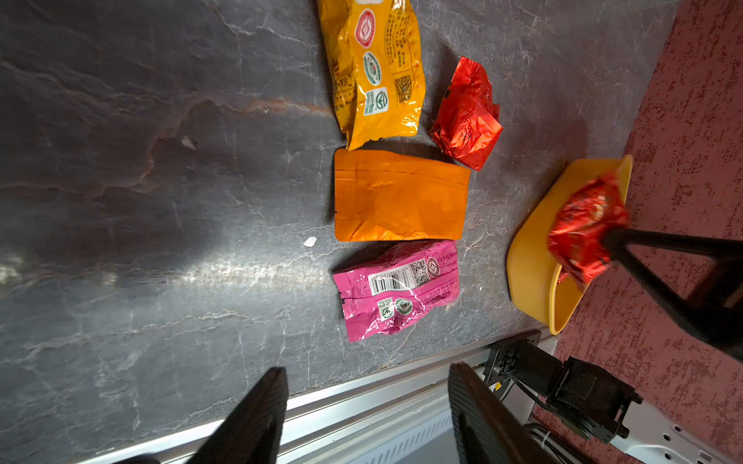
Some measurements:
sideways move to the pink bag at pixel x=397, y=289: 2 cm right
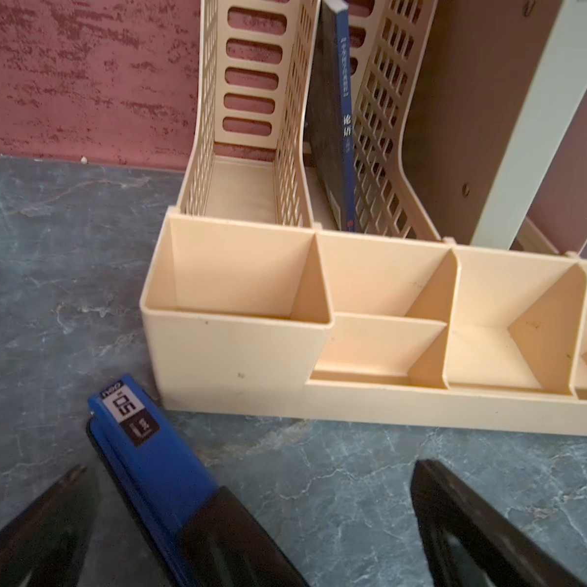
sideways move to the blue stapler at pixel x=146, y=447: 5 cm left
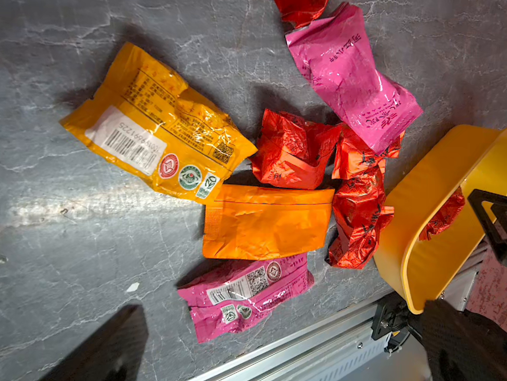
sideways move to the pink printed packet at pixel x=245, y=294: 3 cm left
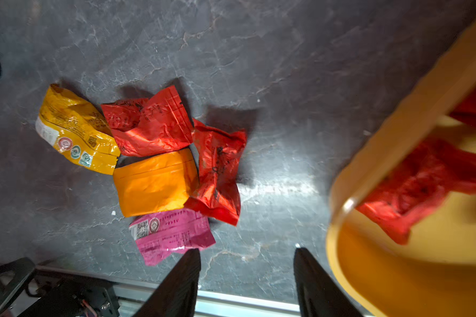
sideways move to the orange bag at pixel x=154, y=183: 10 cm left
